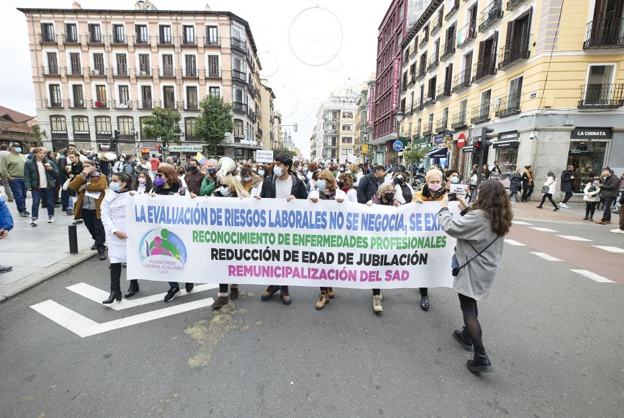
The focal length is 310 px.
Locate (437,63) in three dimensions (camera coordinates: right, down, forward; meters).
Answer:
(10.93, -12.66, 26.70)

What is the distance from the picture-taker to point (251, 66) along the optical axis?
1756 inches

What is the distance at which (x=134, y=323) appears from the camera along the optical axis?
3609 millimetres

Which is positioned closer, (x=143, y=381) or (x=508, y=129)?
(x=143, y=381)

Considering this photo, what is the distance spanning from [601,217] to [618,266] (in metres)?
7.64

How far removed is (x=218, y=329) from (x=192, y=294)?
1.20 meters

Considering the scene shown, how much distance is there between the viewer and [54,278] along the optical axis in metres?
4.92

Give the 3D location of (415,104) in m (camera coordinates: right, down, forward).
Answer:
(11.04, -11.08, 32.56)

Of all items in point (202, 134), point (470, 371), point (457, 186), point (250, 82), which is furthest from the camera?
point (250, 82)

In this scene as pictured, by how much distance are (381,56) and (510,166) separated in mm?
37417

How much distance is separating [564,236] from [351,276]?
7790mm

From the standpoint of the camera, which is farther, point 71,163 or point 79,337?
point 71,163

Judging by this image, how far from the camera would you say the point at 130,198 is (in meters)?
3.99

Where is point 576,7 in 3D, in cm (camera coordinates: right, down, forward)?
(1237, -943, 1433)

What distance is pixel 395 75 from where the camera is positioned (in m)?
38.2

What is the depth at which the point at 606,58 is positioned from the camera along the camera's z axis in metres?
14.7

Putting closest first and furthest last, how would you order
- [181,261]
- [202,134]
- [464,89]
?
[181,261] < [464,89] < [202,134]

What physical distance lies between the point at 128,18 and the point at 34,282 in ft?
138

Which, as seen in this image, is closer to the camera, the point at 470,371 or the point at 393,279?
the point at 470,371

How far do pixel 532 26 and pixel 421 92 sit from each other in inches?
627

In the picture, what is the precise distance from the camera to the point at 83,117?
120 feet

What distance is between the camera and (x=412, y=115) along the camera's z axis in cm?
3412

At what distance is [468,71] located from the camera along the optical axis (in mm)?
21984
